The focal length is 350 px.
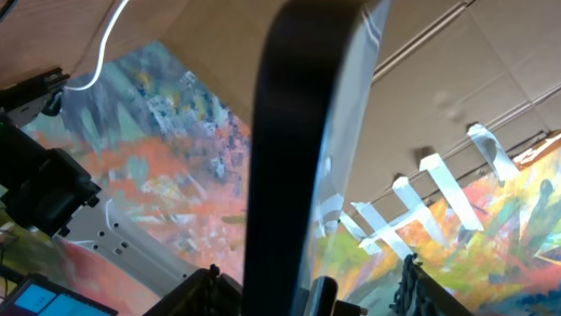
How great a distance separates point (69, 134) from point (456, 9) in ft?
3.796

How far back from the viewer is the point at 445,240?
1.165 meters

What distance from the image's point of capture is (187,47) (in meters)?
0.924

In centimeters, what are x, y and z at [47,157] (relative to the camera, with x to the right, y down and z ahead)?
(-27.8, 0.0, 43.2)

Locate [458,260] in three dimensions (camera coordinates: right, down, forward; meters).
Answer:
(0.637, 0.364, 1.209)

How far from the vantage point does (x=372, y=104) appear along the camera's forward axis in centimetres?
92.8

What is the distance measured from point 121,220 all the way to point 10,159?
0.455ft

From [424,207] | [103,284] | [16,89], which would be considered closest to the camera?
[16,89]

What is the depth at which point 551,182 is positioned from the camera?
0.981m

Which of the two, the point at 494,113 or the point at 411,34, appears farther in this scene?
the point at 494,113

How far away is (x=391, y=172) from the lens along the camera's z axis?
103.3cm

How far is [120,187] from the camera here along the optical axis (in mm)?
1221

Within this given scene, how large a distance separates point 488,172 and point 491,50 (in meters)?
0.365

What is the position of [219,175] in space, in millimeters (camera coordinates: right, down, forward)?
(-193, 58, 1144)

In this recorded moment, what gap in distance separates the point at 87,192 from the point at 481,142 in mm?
945

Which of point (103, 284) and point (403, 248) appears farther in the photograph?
point (103, 284)

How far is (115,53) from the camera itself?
0.711 m

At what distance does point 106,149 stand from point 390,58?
0.902 metres

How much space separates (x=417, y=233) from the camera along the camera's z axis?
115.5 cm

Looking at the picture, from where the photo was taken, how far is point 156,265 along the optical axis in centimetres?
45.2

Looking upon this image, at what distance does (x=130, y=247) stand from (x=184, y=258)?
3.218 feet

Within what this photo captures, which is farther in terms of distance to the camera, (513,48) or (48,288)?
(48,288)

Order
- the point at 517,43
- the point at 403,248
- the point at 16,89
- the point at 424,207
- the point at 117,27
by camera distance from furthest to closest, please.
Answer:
the point at 403,248 > the point at 424,207 > the point at 517,43 > the point at 117,27 > the point at 16,89
